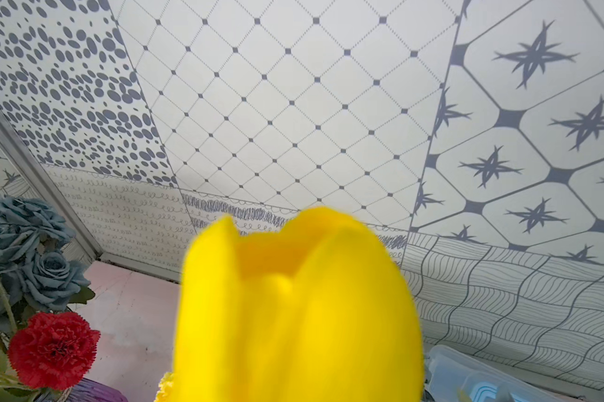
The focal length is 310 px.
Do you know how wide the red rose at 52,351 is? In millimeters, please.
70 mm
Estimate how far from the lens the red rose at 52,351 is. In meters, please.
0.307 m
